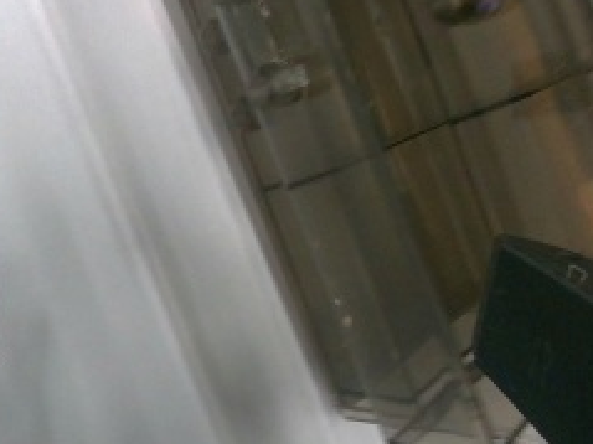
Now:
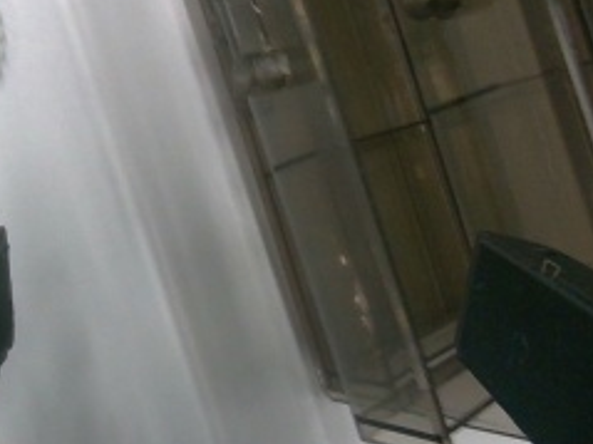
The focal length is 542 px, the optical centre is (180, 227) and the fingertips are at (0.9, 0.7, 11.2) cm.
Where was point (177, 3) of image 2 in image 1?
[157, 8]
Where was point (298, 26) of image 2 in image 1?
[311, 33]
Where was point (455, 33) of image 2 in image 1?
[476, 37]
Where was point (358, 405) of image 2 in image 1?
[390, 428]
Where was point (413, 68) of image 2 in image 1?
[434, 75]
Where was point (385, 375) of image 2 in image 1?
[409, 391]
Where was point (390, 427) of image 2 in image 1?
out of view
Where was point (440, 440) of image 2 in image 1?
out of view
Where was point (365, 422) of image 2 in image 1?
out of view
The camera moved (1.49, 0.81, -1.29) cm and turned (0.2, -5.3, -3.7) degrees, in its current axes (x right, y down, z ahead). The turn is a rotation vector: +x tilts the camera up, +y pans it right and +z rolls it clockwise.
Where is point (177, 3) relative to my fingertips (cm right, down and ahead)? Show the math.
Match in image 1: (157, 8)
Lens distortion: small
With the camera's turn undone = (157, 8) rotated by (-0.2, 5.3, 3.7) degrees = (221, 10)
Parallax in x = 221 - 177 = 44 px
Pixels from centre = 221 - 180 = 41 px
Depth = (focal length × move right - pixels from centre × move ahead) / parallax = (542 × 1.49 - 41 × (-1.29)) / 44 = (807.58 - (-52.89)) / 44 = 860.47 / 44 = 19.6 cm
Right of the camera = (x - centre x) × depth / focal length = (177 - 180) × 19.6 / 542 = -0.1 cm
Down from the camera = (y - centre y) × depth / focal length = (3 - 227) × 19.6 / 542 = -8.1 cm
Offset = (right, down, depth) - fingertips = (-0.1, -8.1, 19.6) - (0.9, 0.7, 11.2) = (-1.0, -8.8, 8.4) cm
Between the fingers? no
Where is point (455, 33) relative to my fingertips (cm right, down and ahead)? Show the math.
Match in image 1: (476, 37)
Lens distortion: small
With the camera's turn undone = (476, 37) rotated by (-0.2, 5.3, 3.7) degrees = (557, 50)
Parallax in x = 557 - 455 = 102 px
Pixels from centre = 557 - 180 = 377 px
Depth = (focal length × move right - pixels from centre × move ahead) / parallax = (542 × 1.49 - 377 × (-1.29)) / 102 = (807.58 - (-486.33)) / 102 = 1293.91 / 102 = 12.7 cm
Right of the camera = (x - centre x) × depth / focal length = (455 - 180) × 12.7 / 542 = 6.4 cm
Down from the camera = (y - centre y) × depth / focal length = (33 - 227) × 12.7 / 542 = -4.5 cm
Offset = (right, down, depth) - fingertips = (6.4, -4.5, 12.7) - (0.9, 0.7, 11.2) = (5.5, -5.2, 1.5) cm
Between the fingers? no
